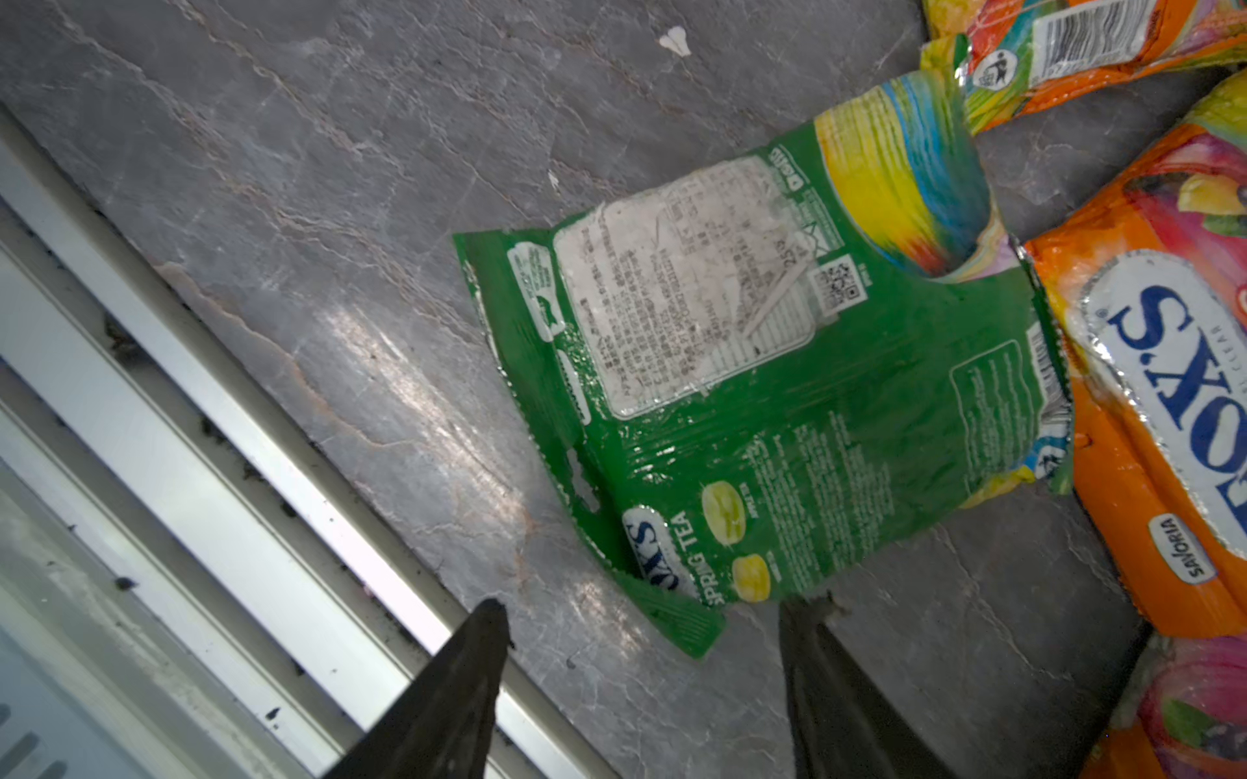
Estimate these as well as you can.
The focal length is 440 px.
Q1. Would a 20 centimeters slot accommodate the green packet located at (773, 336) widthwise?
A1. yes

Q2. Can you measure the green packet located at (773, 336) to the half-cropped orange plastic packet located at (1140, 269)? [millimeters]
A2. roughly 114 millimeters

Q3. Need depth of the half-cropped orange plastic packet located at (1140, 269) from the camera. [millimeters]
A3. roughly 128 millimeters

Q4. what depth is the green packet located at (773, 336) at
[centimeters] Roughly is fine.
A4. roughly 11 centimeters

